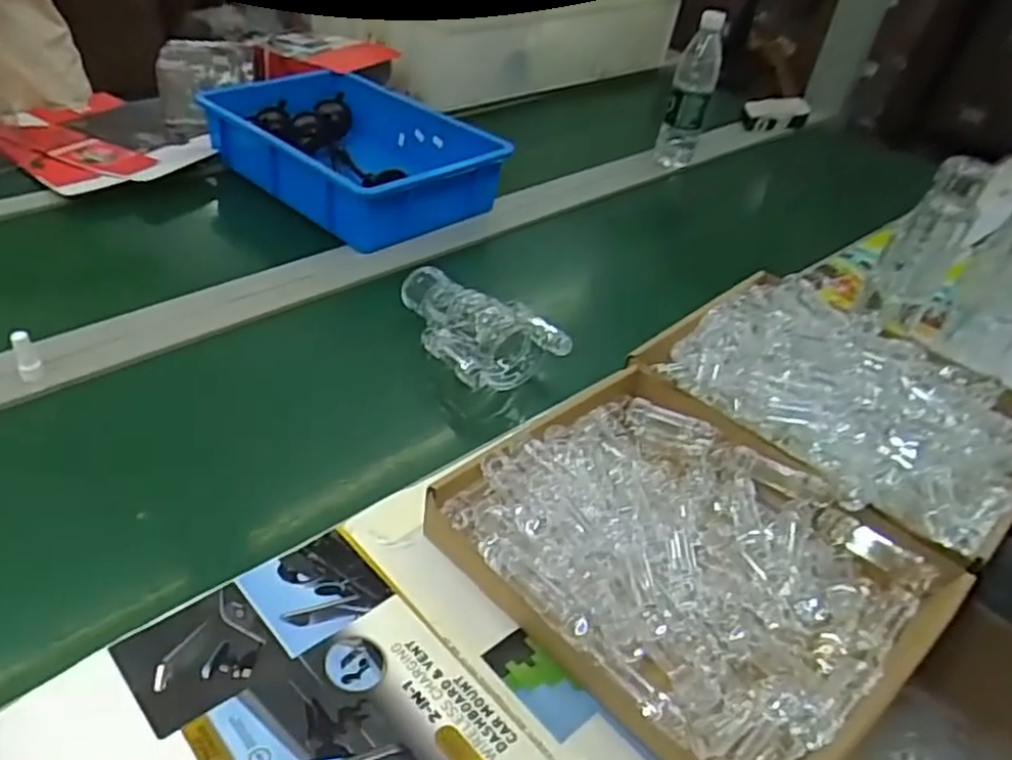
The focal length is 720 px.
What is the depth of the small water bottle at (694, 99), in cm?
121.0
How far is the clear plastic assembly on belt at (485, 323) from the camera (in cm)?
78.1
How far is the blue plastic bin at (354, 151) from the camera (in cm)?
106.1
